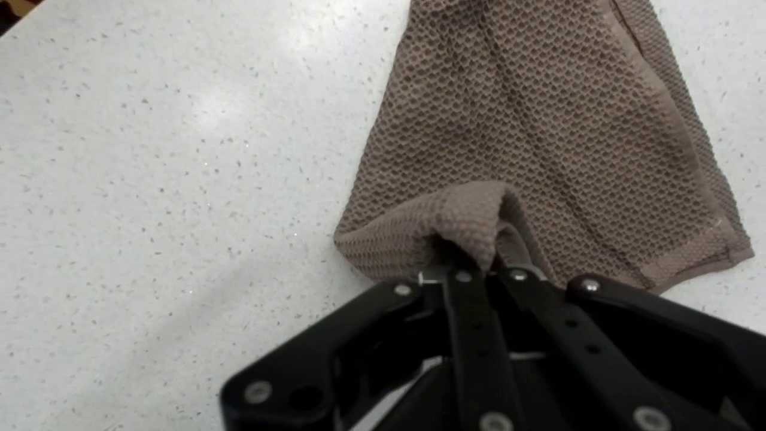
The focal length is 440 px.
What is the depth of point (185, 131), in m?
0.256
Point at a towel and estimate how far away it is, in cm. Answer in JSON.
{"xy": [538, 120], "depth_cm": 25.9}
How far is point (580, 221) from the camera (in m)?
0.267
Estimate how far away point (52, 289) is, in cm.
26.3
